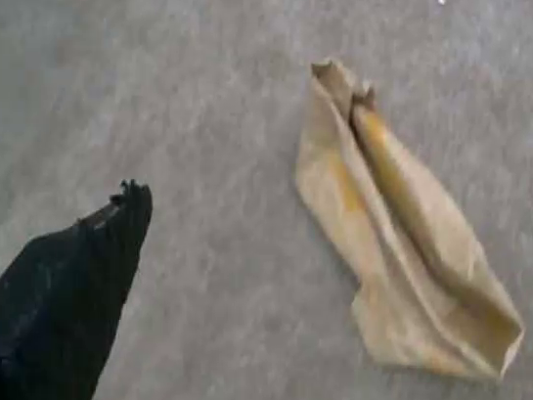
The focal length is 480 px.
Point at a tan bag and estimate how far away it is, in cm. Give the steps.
Position in the image: (401, 242)
Edge pixels: (340, 257), (451, 195)
Size in pixels = sqrt((451 - 340)^2 + (257 - 195)^2) = 127 px
Actual size ≈ 7.9 cm
Depth = focal length * actual size / size in pixels = 480 * 7.9 / 127 = 29.9 cm
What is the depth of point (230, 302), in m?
0.33
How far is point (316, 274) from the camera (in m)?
0.33
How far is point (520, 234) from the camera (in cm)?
34.4
